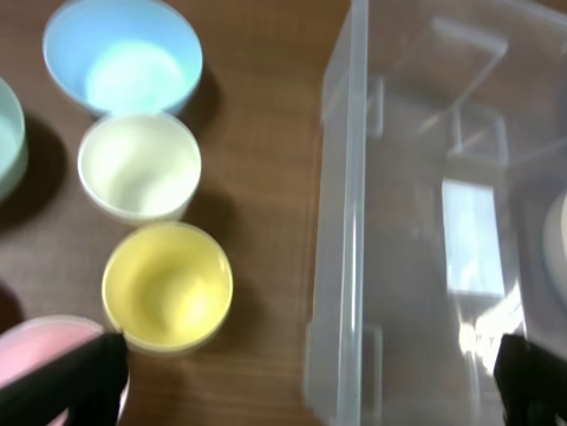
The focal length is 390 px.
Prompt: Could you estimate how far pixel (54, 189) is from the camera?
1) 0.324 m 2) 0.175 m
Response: 1

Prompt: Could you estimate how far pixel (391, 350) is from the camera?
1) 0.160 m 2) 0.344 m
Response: 2

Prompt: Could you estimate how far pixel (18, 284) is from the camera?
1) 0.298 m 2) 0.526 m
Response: 1

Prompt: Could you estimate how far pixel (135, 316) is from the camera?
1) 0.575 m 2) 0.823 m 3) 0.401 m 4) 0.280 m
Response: 4

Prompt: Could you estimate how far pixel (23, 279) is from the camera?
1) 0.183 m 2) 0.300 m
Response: 2

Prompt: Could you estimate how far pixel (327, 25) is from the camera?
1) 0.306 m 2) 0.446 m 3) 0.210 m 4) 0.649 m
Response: 2

